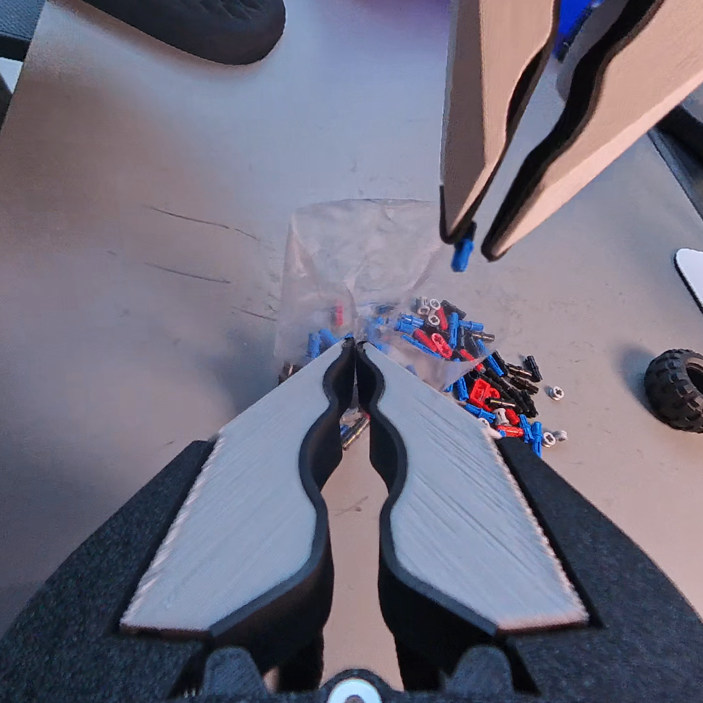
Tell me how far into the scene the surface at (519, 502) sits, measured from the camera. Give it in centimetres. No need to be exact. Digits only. 8
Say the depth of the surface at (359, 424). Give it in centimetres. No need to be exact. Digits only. 21
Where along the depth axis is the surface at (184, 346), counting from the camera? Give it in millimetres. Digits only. 214
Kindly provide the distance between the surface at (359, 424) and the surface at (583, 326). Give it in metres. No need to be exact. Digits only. 0.20
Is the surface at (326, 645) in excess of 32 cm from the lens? no
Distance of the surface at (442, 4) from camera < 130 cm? yes
